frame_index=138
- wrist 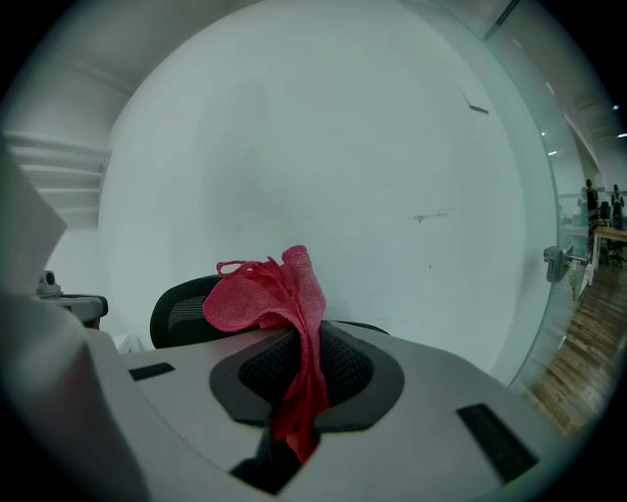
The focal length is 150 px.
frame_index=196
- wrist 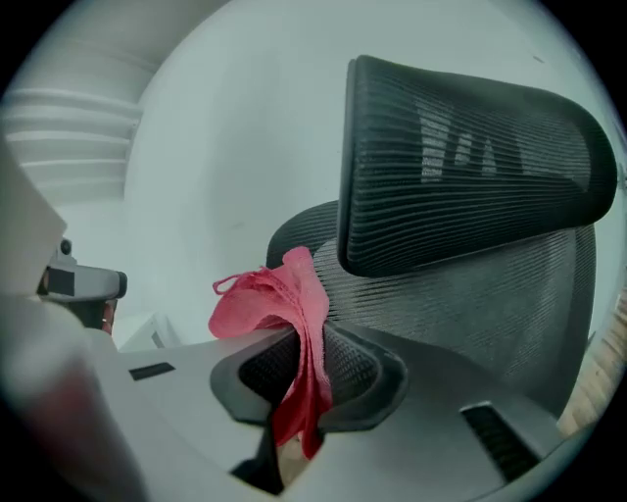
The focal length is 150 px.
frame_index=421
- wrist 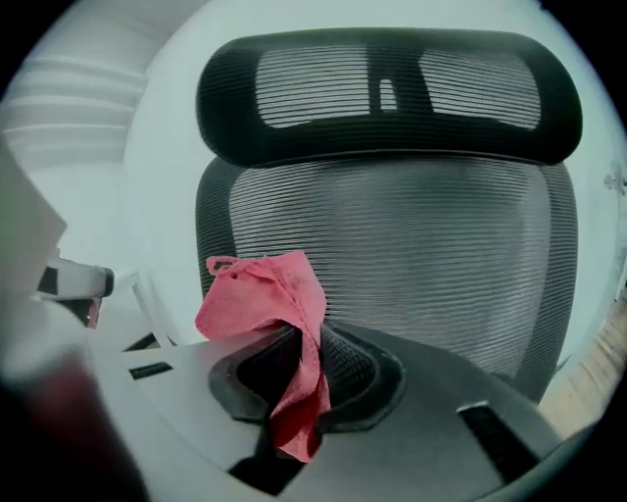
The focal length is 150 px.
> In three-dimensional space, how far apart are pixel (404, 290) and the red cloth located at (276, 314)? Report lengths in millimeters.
98
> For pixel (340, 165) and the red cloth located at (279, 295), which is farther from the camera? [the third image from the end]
pixel (340, 165)
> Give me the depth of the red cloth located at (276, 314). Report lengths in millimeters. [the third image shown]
97
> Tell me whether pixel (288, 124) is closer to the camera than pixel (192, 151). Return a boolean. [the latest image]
True
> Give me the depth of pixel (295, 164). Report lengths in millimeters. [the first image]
267
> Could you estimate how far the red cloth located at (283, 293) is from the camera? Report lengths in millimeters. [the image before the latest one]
104
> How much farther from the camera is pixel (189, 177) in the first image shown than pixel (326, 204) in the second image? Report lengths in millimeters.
158
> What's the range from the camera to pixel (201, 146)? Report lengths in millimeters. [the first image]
294
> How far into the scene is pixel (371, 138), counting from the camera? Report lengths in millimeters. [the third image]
97
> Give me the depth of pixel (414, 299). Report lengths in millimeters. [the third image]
99
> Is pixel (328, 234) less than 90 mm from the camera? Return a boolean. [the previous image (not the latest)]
False
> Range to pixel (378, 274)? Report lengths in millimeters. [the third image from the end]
270
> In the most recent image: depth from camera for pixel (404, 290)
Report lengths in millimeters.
102
